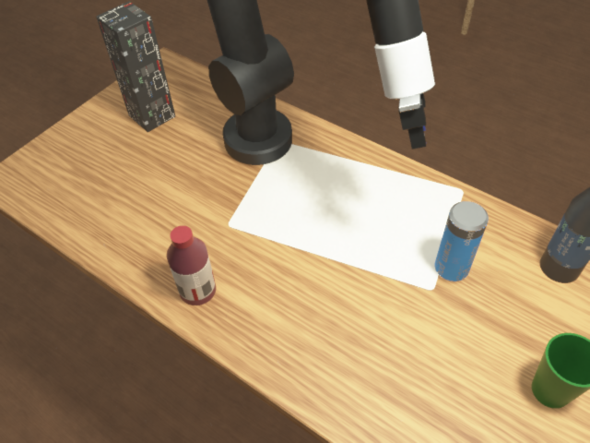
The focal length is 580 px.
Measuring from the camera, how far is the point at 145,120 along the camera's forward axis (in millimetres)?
1088

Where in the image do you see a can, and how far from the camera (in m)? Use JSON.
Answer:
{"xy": [460, 240], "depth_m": 0.797}

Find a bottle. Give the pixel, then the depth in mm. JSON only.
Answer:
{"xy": [191, 267], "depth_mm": 792}

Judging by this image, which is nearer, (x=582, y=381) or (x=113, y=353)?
(x=582, y=381)

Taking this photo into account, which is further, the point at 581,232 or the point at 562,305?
the point at 562,305

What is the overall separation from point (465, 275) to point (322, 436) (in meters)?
0.321

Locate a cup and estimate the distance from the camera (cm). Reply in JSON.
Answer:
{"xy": [568, 365], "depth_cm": 75.4}

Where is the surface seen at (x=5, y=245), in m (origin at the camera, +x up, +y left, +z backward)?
(-0.081, 0.954, -1.899)

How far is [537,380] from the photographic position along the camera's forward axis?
2.430 feet

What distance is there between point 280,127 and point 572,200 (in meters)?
0.507

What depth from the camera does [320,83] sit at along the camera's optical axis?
7.815 feet

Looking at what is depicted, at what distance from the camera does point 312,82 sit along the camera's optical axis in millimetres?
2387

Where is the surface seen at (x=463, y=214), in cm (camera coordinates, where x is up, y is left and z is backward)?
(0.9, -23.1, -78.9)

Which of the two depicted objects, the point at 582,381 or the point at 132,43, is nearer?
the point at 582,381

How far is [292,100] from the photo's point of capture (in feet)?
7.614

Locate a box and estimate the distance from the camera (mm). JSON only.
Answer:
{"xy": [137, 65], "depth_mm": 1004}

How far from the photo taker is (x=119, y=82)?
1072 mm

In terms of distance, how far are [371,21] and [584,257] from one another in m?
0.460

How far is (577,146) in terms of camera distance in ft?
6.932

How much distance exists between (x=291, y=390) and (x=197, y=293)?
0.642ft

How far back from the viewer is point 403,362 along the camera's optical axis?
80.2 centimetres
